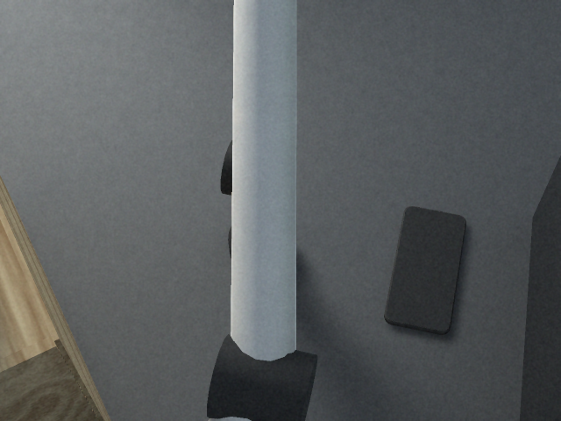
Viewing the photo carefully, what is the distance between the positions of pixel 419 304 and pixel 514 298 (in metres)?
0.10

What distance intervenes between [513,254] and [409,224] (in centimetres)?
11.8

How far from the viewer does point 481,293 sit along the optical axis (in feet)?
3.33

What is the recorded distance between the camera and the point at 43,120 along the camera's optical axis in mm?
1134

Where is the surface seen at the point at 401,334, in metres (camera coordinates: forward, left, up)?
(0.992, -0.127, -0.131)

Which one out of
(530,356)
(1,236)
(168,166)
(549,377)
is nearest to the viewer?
(1,236)

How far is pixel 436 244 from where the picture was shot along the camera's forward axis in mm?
1036

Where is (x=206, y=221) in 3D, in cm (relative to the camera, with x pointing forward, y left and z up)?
(106.2, 8.3, -1.2)

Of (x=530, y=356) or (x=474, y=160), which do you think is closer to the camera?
(x=530, y=356)

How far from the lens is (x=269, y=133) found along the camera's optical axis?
0.58m

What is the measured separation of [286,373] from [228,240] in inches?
18.18

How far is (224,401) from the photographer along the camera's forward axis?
1.843 feet

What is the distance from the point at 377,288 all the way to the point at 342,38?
1.153ft

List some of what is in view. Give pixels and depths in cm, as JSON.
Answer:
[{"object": "phone", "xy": [426, 270], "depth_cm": 102.0}]

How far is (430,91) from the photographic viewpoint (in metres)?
1.15

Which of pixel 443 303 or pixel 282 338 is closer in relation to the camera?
pixel 282 338

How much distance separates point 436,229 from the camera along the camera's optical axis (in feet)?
3.43

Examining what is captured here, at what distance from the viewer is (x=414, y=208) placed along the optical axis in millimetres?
1059
